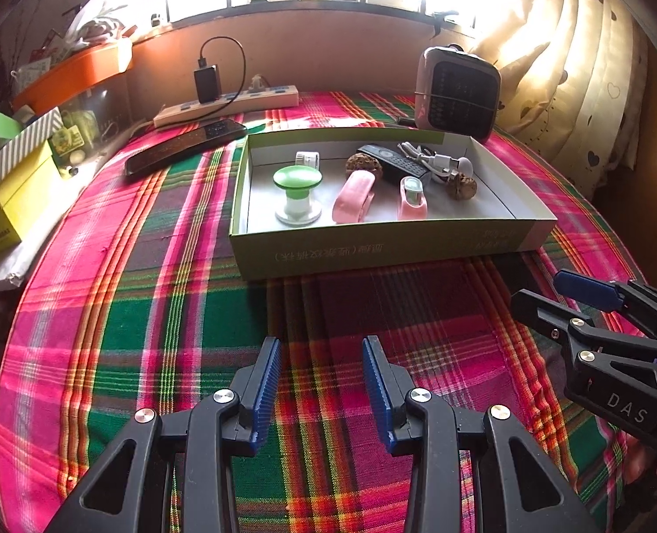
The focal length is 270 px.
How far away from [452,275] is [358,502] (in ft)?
0.47

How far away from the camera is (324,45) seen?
431 mm

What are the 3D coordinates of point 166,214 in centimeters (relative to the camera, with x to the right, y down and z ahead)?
(-13.9, -4.6, 20.2)

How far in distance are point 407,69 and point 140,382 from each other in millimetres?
688

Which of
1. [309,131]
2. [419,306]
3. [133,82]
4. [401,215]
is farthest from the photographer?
[133,82]

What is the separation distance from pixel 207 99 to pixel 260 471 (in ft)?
1.65

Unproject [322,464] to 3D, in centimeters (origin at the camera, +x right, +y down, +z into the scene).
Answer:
(-0.2, 8.5, 9.5)

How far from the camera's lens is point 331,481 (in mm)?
89

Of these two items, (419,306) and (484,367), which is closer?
(484,367)

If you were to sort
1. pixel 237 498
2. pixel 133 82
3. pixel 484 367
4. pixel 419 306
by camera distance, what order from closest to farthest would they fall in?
pixel 237 498, pixel 484 367, pixel 419 306, pixel 133 82

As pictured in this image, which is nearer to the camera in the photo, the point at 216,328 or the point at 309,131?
the point at 216,328

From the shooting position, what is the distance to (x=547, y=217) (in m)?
0.17

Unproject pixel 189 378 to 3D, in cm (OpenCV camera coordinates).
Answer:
(-7.1, 5.7, 11.6)

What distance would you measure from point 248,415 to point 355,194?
0.15 m

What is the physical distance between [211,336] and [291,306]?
0.05 meters

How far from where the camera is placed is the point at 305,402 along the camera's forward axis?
11.4cm

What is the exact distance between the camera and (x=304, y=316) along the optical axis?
14.4 cm

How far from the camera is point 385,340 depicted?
136 millimetres

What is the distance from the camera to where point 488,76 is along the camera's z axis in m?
0.24

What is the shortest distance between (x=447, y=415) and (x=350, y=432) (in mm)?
55

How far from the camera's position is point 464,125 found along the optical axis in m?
0.30

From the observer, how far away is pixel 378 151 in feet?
0.74
